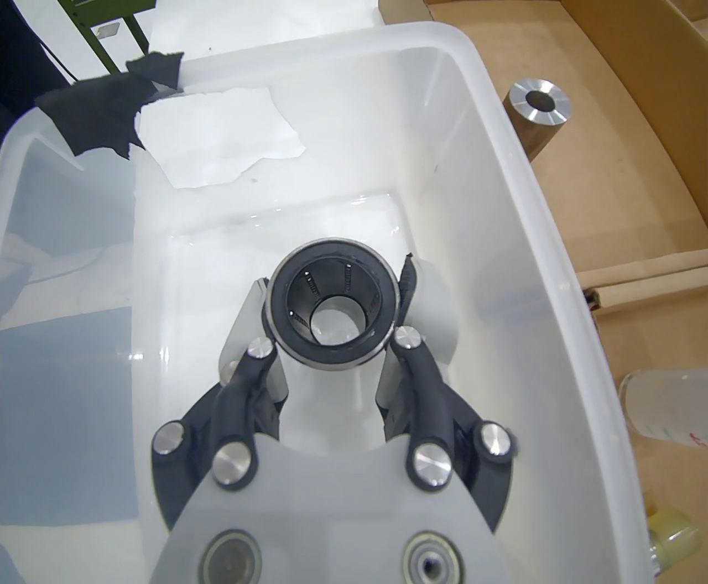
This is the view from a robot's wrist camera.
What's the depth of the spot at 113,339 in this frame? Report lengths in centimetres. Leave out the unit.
41.6
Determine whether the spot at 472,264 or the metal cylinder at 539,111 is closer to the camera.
spot at 472,264
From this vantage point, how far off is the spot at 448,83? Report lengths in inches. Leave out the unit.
4.0
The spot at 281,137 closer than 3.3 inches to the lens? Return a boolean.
false
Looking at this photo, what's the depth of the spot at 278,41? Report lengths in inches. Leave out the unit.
9.8
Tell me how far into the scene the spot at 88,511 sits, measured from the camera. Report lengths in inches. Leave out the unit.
13.9
